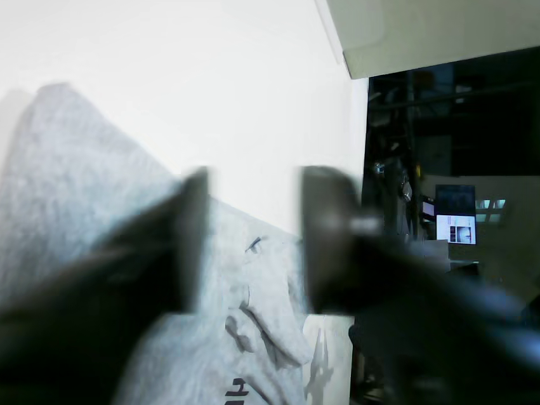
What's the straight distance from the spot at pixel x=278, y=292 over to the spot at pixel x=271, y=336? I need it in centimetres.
The distance from the spot at pixel x=278, y=292 to the spot at pixel x=271, y=336 is 4.6 centimetres.
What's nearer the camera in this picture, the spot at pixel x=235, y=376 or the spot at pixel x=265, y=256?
Looking at the spot at pixel x=235, y=376 and the spot at pixel x=265, y=256, the camera sits closer to the spot at pixel x=235, y=376.
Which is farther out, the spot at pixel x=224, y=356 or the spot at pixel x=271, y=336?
Seen from the camera, of the spot at pixel x=224, y=356 and the spot at pixel x=271, y=336 the further one is the spot at pixel x=271, y=336.
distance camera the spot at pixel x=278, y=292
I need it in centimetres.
In this image, the depth of the spot at pixel x=278, y=292 is roughly 38.6 centimetres.
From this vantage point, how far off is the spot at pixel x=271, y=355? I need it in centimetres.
Measured from the camera, the spot at pixel x=271, y=355 is 38.6 centimetres away.
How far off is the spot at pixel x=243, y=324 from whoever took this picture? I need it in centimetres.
The spot at pixel x=243, y=324 lies at roughly 33.5 centimetres from the camera.
